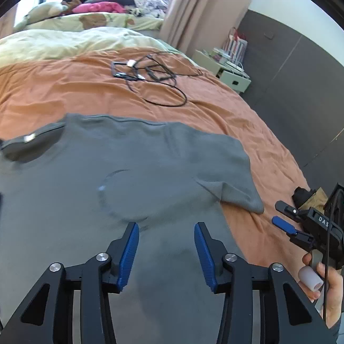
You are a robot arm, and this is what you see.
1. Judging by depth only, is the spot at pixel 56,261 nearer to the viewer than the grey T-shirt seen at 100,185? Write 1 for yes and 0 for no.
1
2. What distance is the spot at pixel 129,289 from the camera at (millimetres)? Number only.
152
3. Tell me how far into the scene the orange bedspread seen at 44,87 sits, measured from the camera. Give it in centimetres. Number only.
31.2
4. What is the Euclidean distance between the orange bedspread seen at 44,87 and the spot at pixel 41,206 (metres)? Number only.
0.370
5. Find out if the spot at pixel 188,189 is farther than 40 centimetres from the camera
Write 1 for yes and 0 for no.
0
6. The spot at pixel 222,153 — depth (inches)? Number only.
13.4
